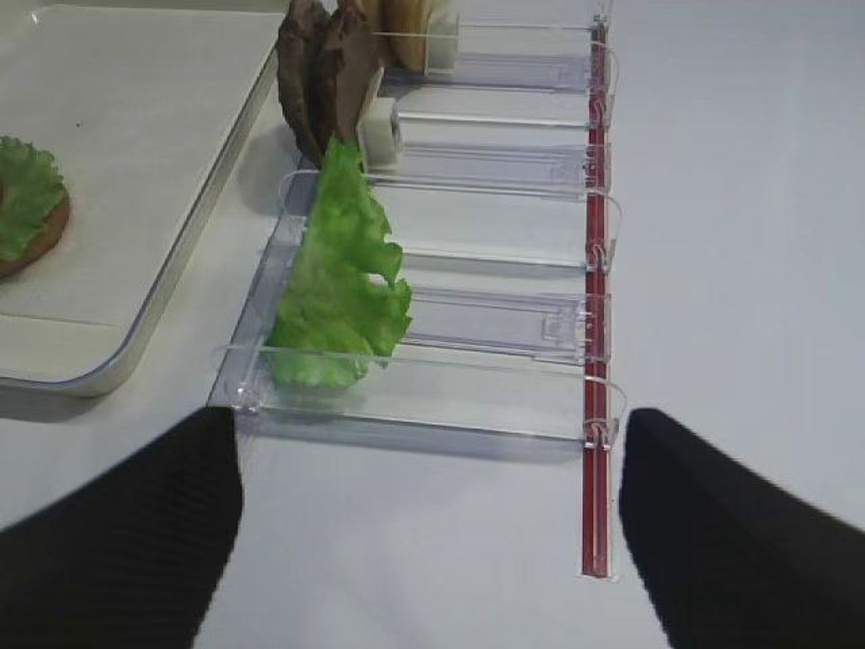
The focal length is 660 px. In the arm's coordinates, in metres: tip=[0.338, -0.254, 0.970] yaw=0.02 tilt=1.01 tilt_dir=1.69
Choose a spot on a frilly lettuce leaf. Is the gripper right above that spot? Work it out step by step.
Frilly lettuce leaf: pixel (31, 181)
Where the gripper would land: (495, 621)
Gap right in the picture ≈ -0.255 m
Gap up in the picture ≈ 0.233 m
Picture right, in the arm's axes = (cos(yaw), sin(yaw)) = (cos(0.02), sin(0.02)) = (1.000, 0.020)
Picture up, in the arm's axes = (-sin(yaw), cos(yaw)) = (-0.020, 1.000)
Move = gap right * picture right + gap up * picture up = -0.255 * (1.000, 0.020) + 0.233 * (-0.020, 1.000) = (-0.260, 0.228) m
Goal = tip + move = (0.338, -0.254) + (-0.260, 0.228) = (0.078, -0.026) m
Distance to move = sqrt((-0.260)^2 + 0.228^2) = 0.346 m
Lined up (within 0.02 m)? 0.346 >= 0.02, so no
